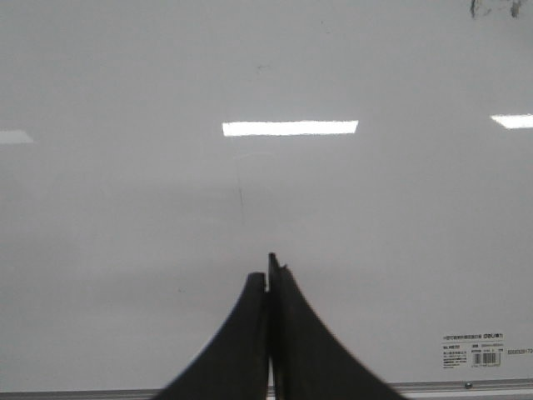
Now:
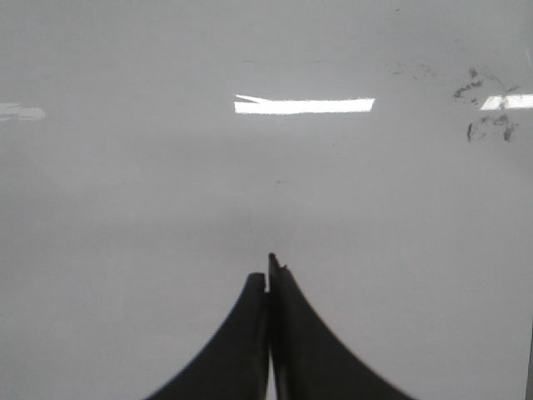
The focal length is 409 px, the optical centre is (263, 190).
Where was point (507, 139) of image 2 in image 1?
[514, 16]
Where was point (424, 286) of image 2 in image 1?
[429, 189]
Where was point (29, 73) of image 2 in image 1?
out of view
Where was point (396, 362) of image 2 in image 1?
[400, 284]
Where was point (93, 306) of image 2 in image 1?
[41, 220]
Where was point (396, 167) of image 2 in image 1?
[393, 49]
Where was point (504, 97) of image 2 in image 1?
out of view
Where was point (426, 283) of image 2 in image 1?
[432, 186]
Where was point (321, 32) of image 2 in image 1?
out of view
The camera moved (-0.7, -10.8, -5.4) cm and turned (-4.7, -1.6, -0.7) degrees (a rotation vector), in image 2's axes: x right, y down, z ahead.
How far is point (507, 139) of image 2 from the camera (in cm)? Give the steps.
In image 1: (514, 16)
Lens distortion: small
Without the rotation = (514, 16) rotated by (4.7, 1.6, 0.7) degrees = (543, -25)
Parallax in y = -25 − 139 = -164 px
Pixels from centre = -25 − 190 = -215 px
Depth = (focal length × move down − pixels from centre × move ahead) ÷ parallax = (409 × (-10.8) − (-215) × (-5.4)) ÷ (-164) = (-4417.2 − 1161) ÷ (-164) = -5578.2 ÷ (-164) = 34.0 cm
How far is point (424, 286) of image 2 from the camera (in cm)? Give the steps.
In image 1: (429, 189)
Lens distortion: small
Without the rotation = (429, 189) rotated by (4.7, 1.6, 0.7) degrees = (443, 157)
Parallax in y = 157 − 286 = -129 px
Pixels from centre = 157 − 190 = -33 px
Depth = (focal length × move down − pixels from centre × move ahead) ÷ parallax = (409 × (-10.8) − (-33) × (-5.4)) ÷ (-129) = (-4417.2 − 178.2) ÷ (-129) = -4595.4 ÷ (-129) = 35.6 cm
